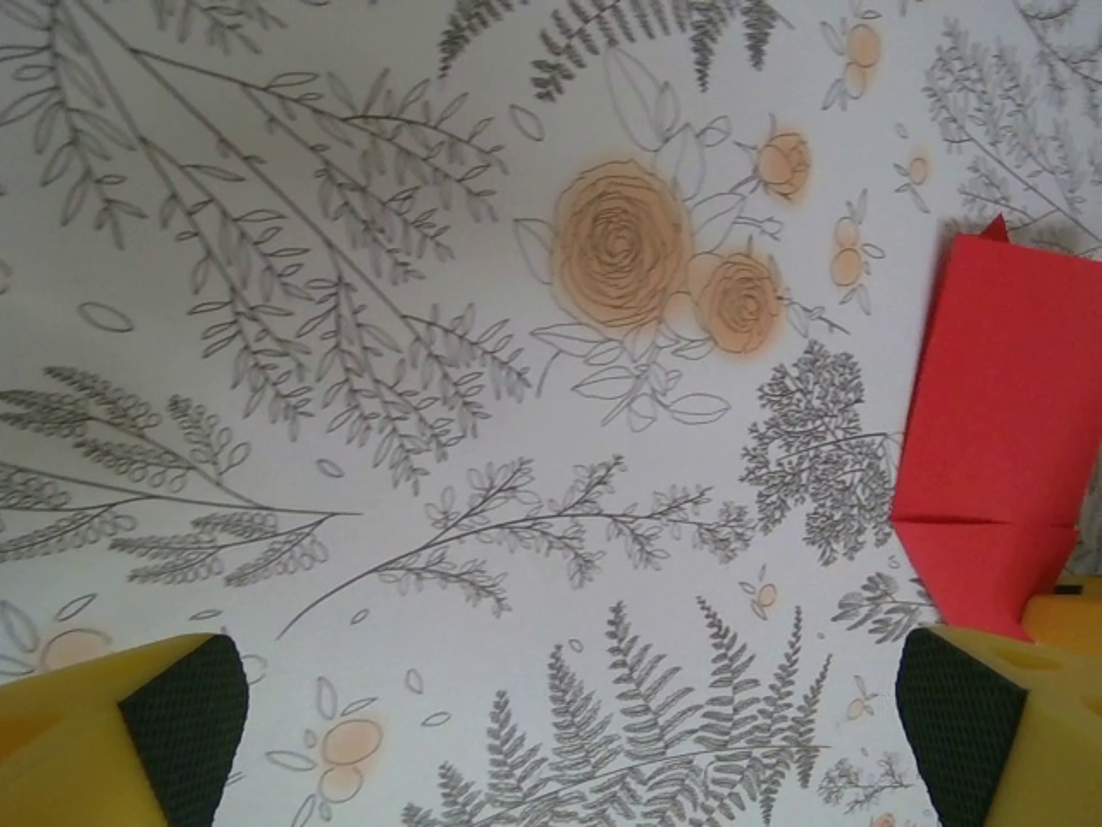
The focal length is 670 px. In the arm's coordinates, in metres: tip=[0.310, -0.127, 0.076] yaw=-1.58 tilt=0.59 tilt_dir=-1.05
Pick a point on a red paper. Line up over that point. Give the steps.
Red paper: at (1008, 416)
Spot straight below the gripper: (423, 530)
Error right in the picture: about 0.219 m
Error up in the picture: about 0.005 m
Picture right, in the arm's axes = (cos(yaw), sin(yaw)) = (cos(-1.58), sin(-1.58)) = (-0.009, -1.000)
Picture up, in the arm's axes = (-sin(yaw), cos(yaw)) = (1.000, -0.009)
Move = error right * picture right + error up * picture up = 0.219 * (-0.009, -1.000) + 0.005 * (1.000, -0.009) = (0.003, -0.219) m
Goal = tip + move = (0.310, -0.127) + (0.003, -0.219) = (0.313, -0.346) m
Distance to move = sqrt(0.003^2 + (-0.219)^2) = 0.219 m
Lined up already (within 0.02 m)? 0.219 >= 0.02, so no
